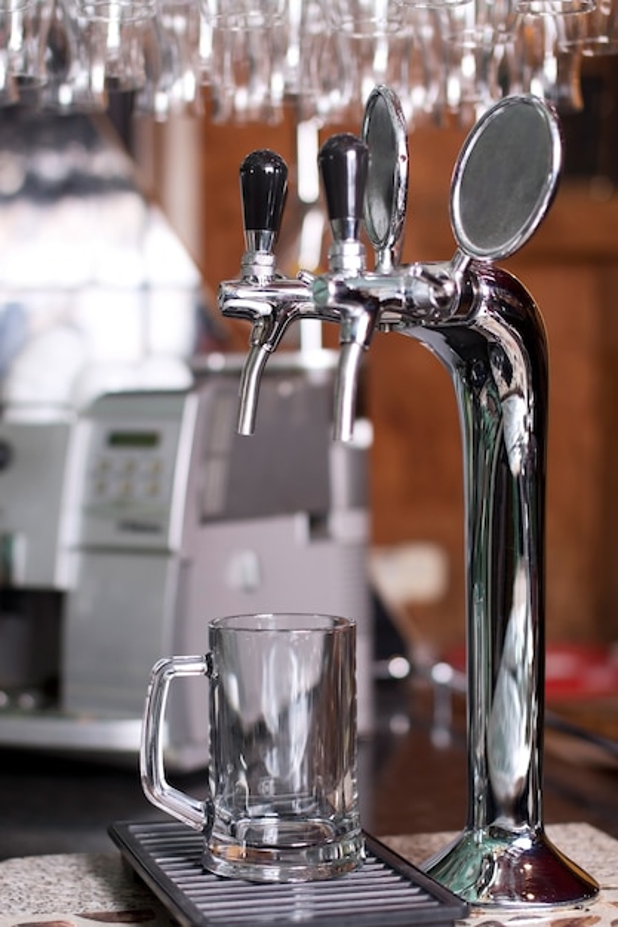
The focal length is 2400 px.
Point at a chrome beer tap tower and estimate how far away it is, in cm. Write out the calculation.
Location: (492, 430)
Edges: (380, 86), (540, 904)
Apparent size = √((540 - 380)² + (904 - 86)²) = 834 px
Real size ≈ 49.3 cm
Depth = focal length × real size / apparent size = 2400 × 49.3 / 834 = 141.9 cm
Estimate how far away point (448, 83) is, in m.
1.815
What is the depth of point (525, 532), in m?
1.442
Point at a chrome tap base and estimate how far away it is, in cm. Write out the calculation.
Location: (510, 871)
Edges: (427, 861), (597, 884)
Apparent size = √((597 - 427)² + (884 - 861)²) = 172 px
Real size ≈ 10.3 cm
Depth = focal length × real size / apparent size = 2400 × 10.3 / 172 = 143.7 cm
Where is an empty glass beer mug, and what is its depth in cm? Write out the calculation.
Location: (268, 748)
Edges: (266, 615), (274, 881)
Apparent size = √((274 - 266)² + (881 - 615)²) = 266 px
Real size ≈ 15.2 cm
Depth = focal length × real size / apparent size = 2400 × 15.2 / 266 = 137.1 cm
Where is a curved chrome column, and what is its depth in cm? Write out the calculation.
Location: (501, 597)
Edges: (492, 268), (510, 904)
Apparent size = √((510 - 492)² + (904 - 268)²) = 636 px
Real size ≈ 38.1 cm
Depth = focal length × real size / apparent size = 2400 × 38.1 / 636 = 143.8 cm
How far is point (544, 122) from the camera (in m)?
1.325
